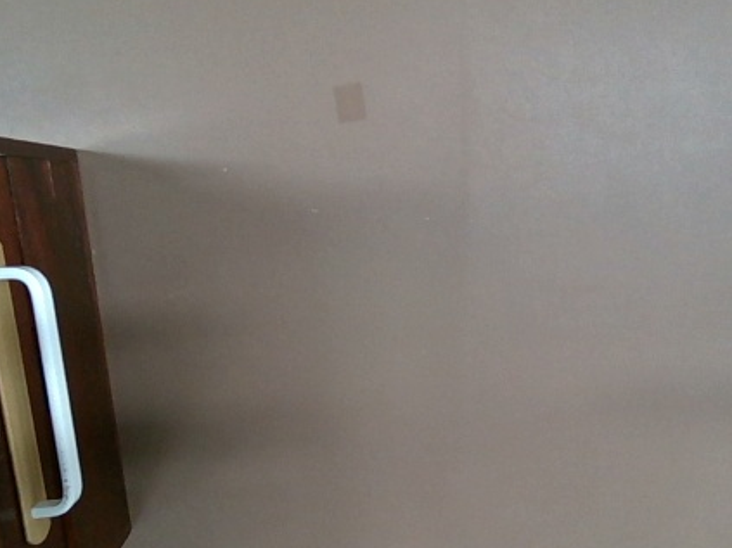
Where does the white handle sit, left or right, with respect to the gripper?
=> left
Where does the white handle lie vertically with respect to the gripper's line of approach, according to the wrist camera?
=> up 3.7 cm
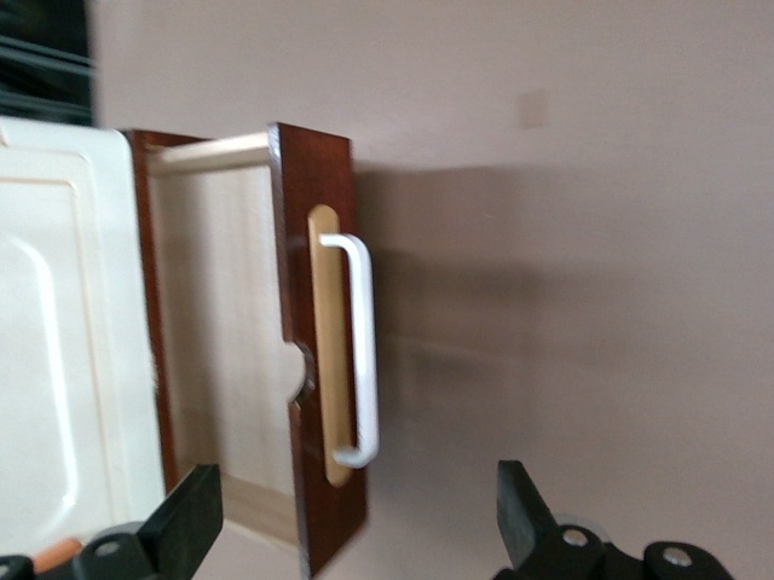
Where does the white handle lie vertically with respect to the gripper's line of approach, according to the wrist camera?
=> down 9.6 cm
